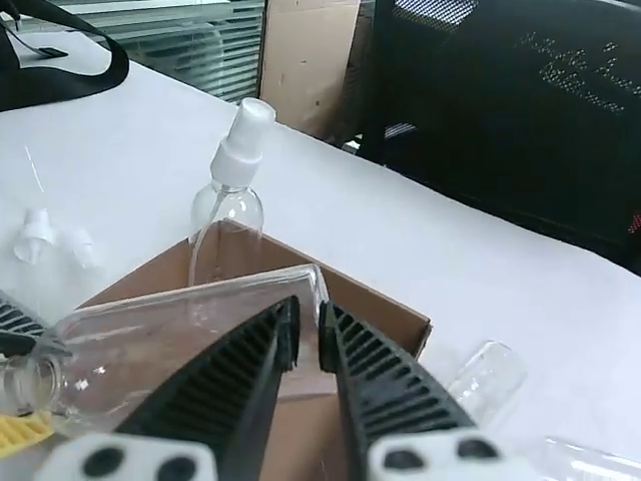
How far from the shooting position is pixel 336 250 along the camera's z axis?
36.3 cm

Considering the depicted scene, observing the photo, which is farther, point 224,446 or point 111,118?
point 111,118

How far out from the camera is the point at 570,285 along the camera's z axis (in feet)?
1.262

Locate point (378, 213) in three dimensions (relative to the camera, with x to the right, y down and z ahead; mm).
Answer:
(45, -25, 413)

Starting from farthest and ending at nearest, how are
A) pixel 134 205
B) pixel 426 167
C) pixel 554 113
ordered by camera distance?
pixel 426 167 > pixel 554 113 > pixel 134 205

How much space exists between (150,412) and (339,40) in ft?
4.530

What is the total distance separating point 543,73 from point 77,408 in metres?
0.522

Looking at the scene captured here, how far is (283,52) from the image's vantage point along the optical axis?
3.694 feet

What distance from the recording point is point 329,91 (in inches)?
55.68

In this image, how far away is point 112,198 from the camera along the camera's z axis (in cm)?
35.7

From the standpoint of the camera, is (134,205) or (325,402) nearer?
(325,402)

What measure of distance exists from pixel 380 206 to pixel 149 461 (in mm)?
366

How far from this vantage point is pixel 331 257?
0.355 metres

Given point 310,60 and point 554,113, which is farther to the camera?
point 310,60

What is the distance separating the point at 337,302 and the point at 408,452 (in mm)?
213

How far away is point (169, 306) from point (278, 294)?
0.121ft

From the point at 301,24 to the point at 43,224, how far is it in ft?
3.201

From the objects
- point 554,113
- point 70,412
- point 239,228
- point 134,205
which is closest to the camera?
point 70,412

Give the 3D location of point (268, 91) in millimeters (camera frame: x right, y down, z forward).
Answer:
(-154, -379, 1150)

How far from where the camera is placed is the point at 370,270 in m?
0.352

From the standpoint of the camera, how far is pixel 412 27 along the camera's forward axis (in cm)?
56.3

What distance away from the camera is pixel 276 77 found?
3.781 feet

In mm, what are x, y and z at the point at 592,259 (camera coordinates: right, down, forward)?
(243, 17, 420)
